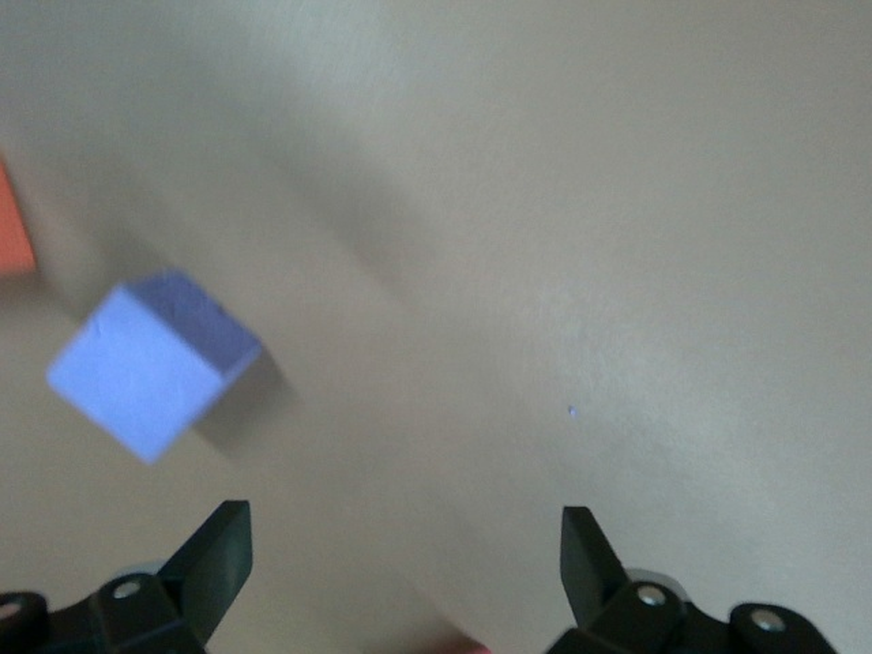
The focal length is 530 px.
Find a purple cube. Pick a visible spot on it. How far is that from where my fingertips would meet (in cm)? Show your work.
Where the fingertips would meet: at (407, 532), depth ~ 16.4 cm
Purple cube: at (147, 360), depth ~ 23.7 cm
Forward = object depth - fingertip depth = 23.7 - 16.4 = 7.3 cm
Right of the fingertips ~ -12.2 cm
Down from the fingertips ~ -5.0 cm
Distance = sqrt(forward**2 + right**2 + down**2) = sqrt(7.3**2 + (-12.2)**2 + (-5.0)**2) = 15.1 cm
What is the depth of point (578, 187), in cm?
27.8
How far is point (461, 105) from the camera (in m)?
0.267
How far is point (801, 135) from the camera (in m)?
0.274
